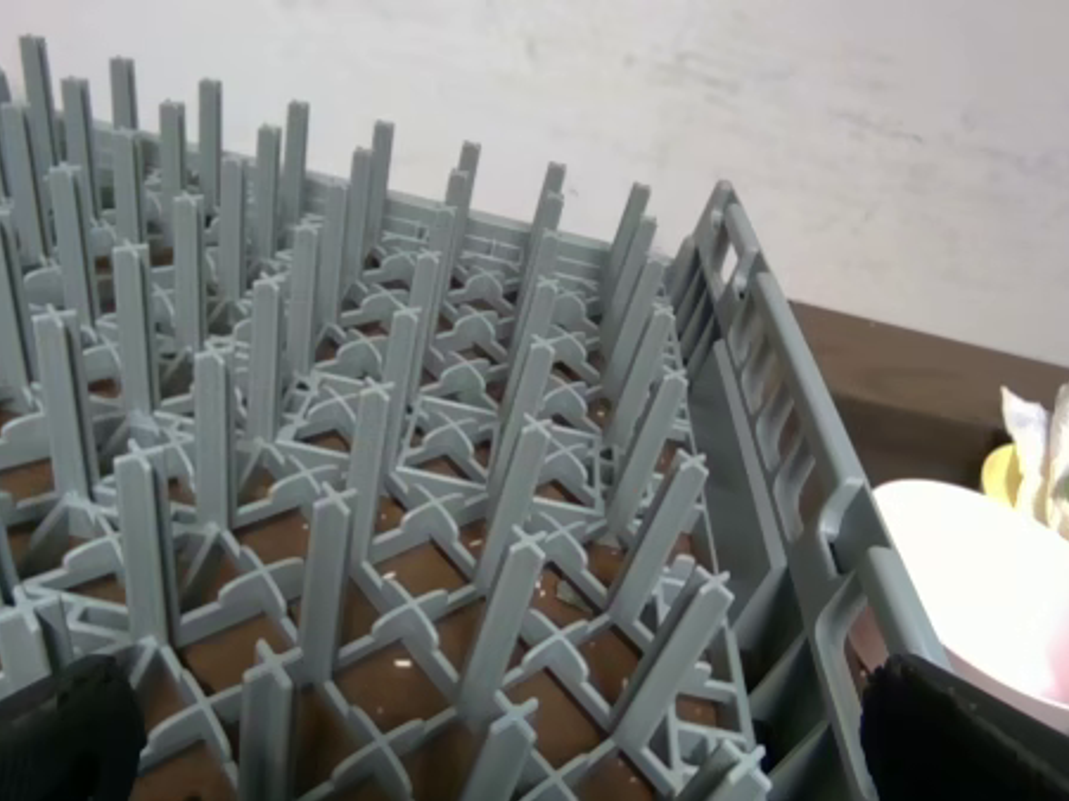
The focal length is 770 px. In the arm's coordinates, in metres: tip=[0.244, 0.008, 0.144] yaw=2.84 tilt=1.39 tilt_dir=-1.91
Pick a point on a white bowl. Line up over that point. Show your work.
White bowl: at (1046, 636)
Where the gripper would land: below the image
Gap right in the image ~ 0.273 m
Gap up in the image ~ 0.154 m
Image right, in the arm's axes = (cos(yaw), sin(yaw)) = (cos(2.84), sin(2.84)) = (-0.955, 0.297)
Image up, in the arm's axes = (-sin(yaw), cos(yaw)) = (-0.297, -0.955)
Move = gap right * image right + gap up * image up = 0.273 * (-0.955, 0.297) + 0.154 * (-0.297, -0.955) = (-0.306, -0.066) m
Target = tip + move = (0.244, 0.008) + (-0.306, -0.066) = (-0.062, -0.058) m
Distance to move = sqrt((-0.306)**2 + (-0.066)**2) = 0.313 m
Lined up before the move (within 0.02 m)? 0.313 >= 0.02, so no
